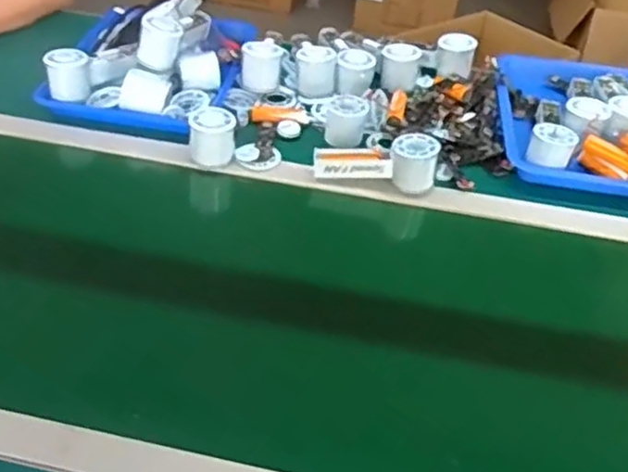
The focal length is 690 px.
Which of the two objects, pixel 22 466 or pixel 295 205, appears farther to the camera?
pixel 295 205

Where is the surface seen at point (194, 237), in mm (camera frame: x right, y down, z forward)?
(-162, 2, 930)

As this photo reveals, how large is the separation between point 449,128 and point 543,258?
0.22m

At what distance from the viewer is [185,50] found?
1023 mm

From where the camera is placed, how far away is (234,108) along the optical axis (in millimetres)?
978

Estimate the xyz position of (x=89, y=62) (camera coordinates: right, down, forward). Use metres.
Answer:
(-0.306, -0.236, 0.930)

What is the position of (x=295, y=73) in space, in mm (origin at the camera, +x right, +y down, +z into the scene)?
(-27, -238, 1023)

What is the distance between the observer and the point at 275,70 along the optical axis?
3.271 ft

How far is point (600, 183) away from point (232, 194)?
470mm

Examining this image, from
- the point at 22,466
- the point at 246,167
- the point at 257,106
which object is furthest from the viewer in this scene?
the point at 257,106

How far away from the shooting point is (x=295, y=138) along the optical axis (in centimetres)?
93.7

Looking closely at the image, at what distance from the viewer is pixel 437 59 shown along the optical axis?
109.3 cm

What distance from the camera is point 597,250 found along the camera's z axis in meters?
0.88

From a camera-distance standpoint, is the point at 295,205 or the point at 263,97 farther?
the point at 263,97

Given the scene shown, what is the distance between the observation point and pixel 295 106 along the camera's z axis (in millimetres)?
986

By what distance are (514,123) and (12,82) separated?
80.7 centimetres

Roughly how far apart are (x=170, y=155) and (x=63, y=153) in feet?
0.65

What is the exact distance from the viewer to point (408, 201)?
87.8cm

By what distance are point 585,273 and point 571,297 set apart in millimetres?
35

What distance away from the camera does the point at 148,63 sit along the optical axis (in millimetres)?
960

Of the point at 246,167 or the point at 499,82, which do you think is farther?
the point at 499,82

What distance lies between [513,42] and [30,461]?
83.66 inches

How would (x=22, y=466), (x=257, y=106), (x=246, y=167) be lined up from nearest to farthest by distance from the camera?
(x=22, y=466) < (x=246, y=167) < (x=257, y=106)
